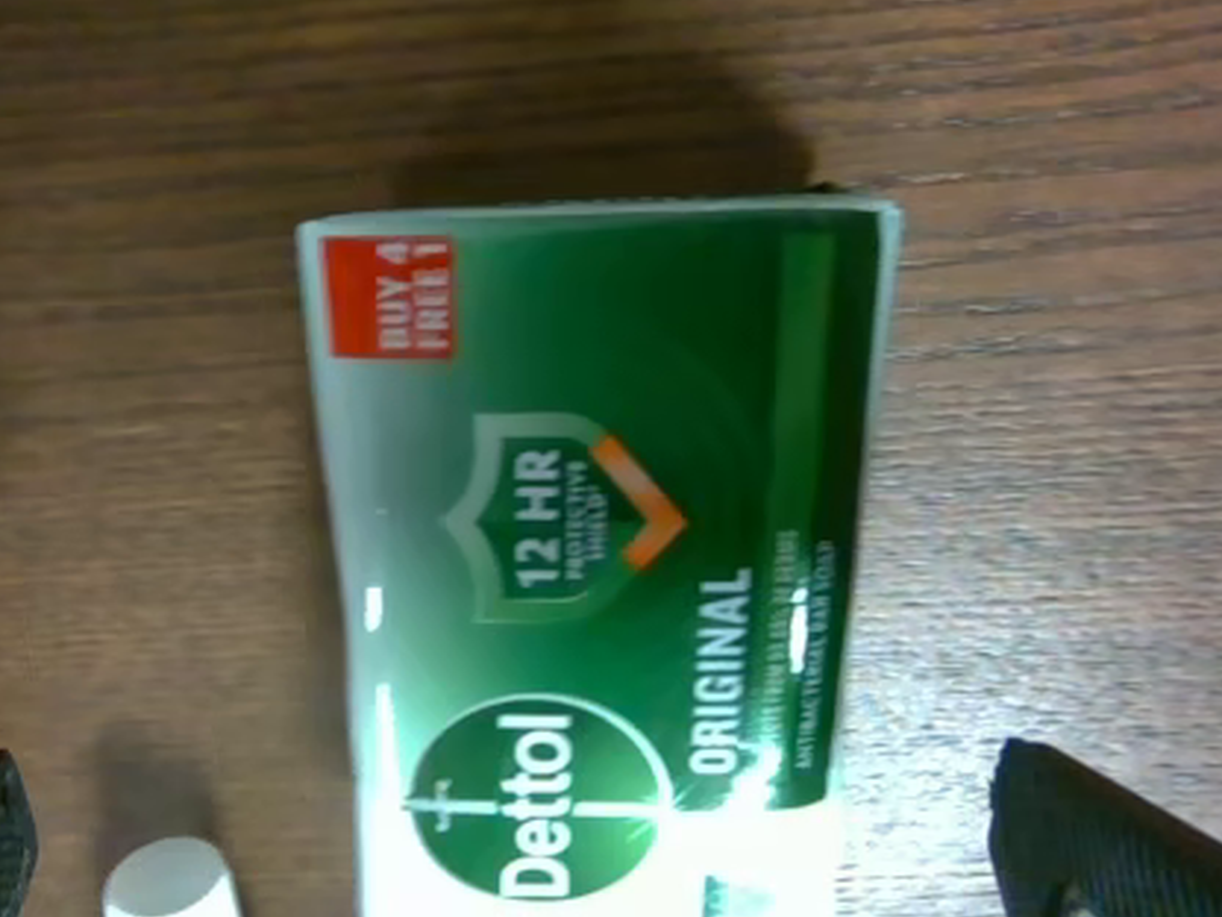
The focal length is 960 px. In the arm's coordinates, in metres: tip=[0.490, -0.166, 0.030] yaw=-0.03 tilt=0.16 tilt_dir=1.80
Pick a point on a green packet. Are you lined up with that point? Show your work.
Green packet: at (594, 365)
Going straight down, the gripper lands at: (486, 762)
Gap right in the picture ≈ 0.010 m
Gap up in the picture ≈ 0.043 m
Picture right, in the arm's axes = (cos(yaw), sin(yaw)) = (cos(-0.03), sin(-0.03)) = (1.000, -0.030)
Picture up, in the arm's axes = (-sin(yaw), cos(yaw)) = (0.030, 1.000)
Move = gap right · picture right + gap up · picture up = 0.010 · (1.000, -0.030) + 0.043 · (0.030, 1.000) = (0.011, 0.043) m
Target = tip + move = (0.490, -0.166) + (0.011, 0.043) = (0.501, -0.123) m
Length of the move = √(0.011² + 0.043²) = 0.044 m
Lined up (within 0.02 m)? 0.044 ≥ 0.02, so no
